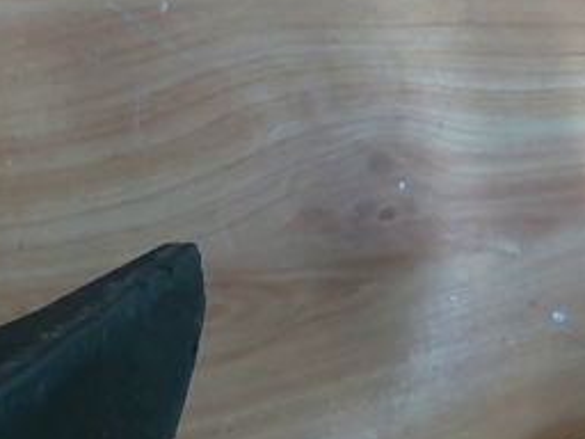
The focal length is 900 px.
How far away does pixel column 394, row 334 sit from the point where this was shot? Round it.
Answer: About 8 inches from the camera.
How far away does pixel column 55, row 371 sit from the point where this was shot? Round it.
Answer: About 4 inches from the camera.
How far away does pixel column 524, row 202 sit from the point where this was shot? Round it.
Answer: About 8 inches from the camera.
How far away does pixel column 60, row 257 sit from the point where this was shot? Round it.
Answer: About 7 inches from the camera.
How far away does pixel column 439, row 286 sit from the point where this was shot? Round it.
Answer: About 8 inches from the camera.
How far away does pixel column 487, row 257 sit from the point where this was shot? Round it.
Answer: About 8 inches from the camera.
